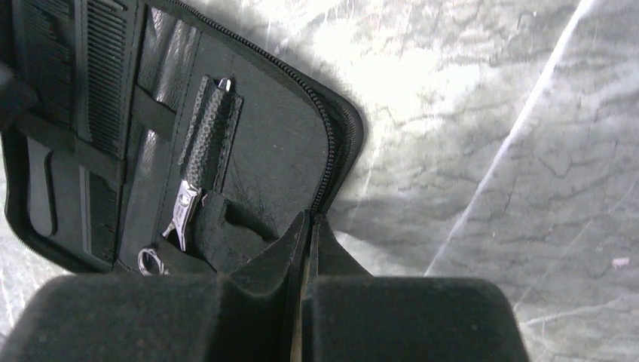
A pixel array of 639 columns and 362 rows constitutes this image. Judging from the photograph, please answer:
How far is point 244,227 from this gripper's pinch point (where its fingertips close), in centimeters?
4.2

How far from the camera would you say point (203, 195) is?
175 mm

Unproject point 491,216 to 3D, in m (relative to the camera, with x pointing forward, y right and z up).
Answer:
(0.121, 0.062, -0.014)

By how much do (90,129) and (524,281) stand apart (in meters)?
0.24

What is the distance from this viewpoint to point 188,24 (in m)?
0.15

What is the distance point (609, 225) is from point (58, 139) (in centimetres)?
28.4

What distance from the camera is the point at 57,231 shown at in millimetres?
241

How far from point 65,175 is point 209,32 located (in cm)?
15.2

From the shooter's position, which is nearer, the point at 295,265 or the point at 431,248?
the point at 295,265

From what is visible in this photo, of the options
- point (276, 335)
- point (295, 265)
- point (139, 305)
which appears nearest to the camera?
point (139, 305)

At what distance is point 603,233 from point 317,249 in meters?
0.10

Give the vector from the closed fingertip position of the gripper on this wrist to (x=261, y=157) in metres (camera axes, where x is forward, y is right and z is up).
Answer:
(0.006, -0.024, 0.029)

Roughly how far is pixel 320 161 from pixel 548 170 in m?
0.08

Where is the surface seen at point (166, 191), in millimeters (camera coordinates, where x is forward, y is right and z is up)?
(186, -91, -7)

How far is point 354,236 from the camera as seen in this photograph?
0.15m

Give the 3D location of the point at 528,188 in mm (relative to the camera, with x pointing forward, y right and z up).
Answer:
(113, 71, -3)

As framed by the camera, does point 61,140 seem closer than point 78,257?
Yes

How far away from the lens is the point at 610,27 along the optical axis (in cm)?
9.2

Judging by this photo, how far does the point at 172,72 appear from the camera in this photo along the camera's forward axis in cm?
16.3

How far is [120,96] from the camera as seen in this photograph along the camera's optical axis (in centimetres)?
17.8

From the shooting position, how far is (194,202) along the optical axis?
0.18 meters

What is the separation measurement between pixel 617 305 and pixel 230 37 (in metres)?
0.18

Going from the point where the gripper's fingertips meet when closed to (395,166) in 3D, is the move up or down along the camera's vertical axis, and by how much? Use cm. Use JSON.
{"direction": "up", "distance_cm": 2.4}

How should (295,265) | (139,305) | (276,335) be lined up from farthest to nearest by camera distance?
(295,265)
(276,335)
(139,305)

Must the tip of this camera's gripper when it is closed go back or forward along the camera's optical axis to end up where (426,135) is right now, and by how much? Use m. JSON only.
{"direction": "back", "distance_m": 0.026}

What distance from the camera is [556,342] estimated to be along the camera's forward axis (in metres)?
0.12
